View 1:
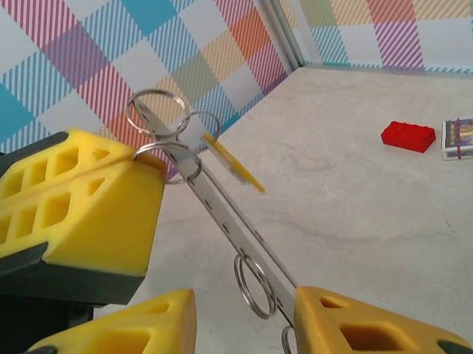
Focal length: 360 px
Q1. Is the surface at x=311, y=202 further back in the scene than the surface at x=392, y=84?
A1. nope

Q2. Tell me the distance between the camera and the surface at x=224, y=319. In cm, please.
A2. around 44.3 cm

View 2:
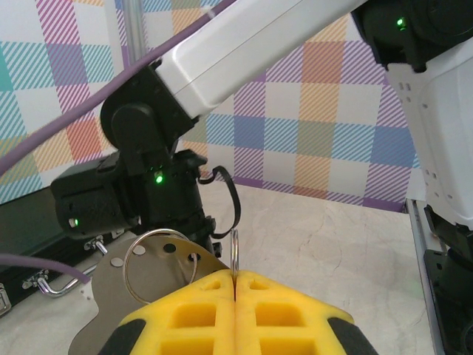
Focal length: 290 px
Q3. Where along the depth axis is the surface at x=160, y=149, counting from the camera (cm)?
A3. around 22.4 cm

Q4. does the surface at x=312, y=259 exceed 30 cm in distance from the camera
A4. yep

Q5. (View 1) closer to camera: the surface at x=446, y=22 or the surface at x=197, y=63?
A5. the surface at x=446, y=22

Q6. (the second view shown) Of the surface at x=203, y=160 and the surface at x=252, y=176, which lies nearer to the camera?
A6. the surface at x=203, y=160

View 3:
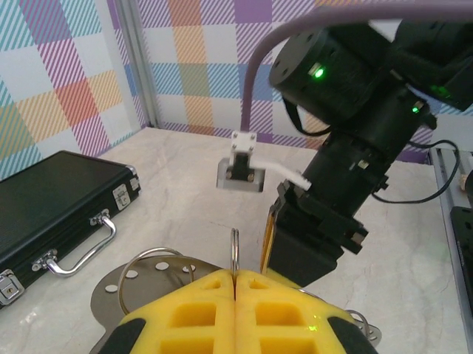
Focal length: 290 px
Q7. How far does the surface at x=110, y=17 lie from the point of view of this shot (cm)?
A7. around 71.8 cm

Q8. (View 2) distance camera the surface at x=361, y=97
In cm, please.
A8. around 64.1 cm

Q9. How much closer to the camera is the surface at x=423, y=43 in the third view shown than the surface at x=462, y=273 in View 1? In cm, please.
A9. 14.9 cm

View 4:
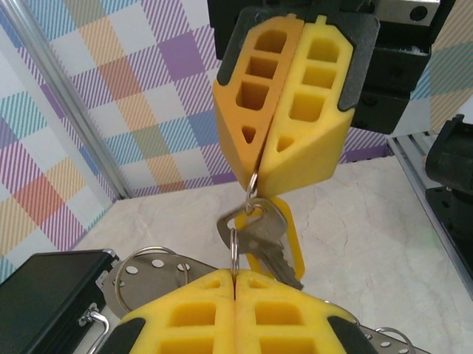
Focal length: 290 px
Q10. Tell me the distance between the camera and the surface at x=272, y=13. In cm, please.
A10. around 11.1 cm

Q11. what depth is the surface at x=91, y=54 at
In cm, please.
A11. around 69.5 cm

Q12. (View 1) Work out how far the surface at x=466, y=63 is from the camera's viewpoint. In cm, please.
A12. around 56.9 cm

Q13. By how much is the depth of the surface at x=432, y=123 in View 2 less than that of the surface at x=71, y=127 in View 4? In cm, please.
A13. 51.3 cm

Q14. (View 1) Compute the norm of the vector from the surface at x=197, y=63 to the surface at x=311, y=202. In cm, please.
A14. around 44.2 cm

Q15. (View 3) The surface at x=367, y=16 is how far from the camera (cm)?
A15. around 15.2 cm

